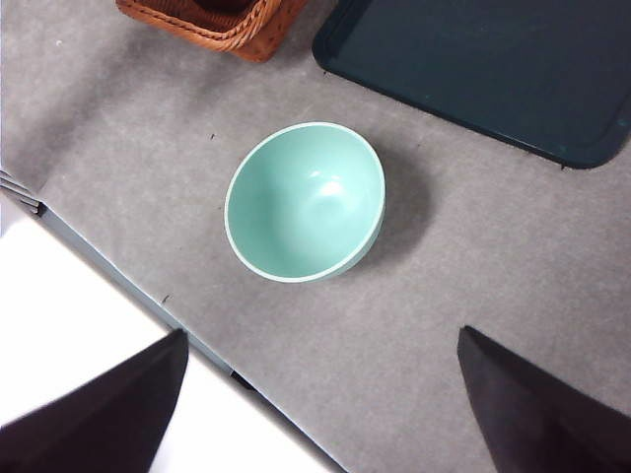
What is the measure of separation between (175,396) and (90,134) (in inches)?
17.91

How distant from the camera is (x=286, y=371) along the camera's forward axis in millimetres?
331

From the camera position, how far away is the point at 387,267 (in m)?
0.331

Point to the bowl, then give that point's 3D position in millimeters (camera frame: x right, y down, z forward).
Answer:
(305, 201), at (-15, -28, 365)

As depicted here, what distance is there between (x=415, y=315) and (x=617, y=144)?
0.177 m

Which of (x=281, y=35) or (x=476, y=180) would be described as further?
(x=281, y=35)

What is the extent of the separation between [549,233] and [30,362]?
45.7 cm

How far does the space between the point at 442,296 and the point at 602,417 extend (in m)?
0.237

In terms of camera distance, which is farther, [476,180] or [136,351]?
[136,351]

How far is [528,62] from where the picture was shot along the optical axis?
339 millimetres

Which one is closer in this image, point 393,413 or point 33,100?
point 393,413

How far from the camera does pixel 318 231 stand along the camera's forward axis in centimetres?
35.4

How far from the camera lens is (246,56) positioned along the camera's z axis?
418 millimetres

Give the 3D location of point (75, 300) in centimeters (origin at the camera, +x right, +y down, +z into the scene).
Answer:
(-23.3, 6.1, 42.1)

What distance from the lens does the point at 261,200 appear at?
353mm

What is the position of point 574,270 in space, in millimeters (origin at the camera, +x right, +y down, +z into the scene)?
(162, 23, 289)

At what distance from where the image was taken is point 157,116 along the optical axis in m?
0.459

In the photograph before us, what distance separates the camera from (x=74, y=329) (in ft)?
1.345
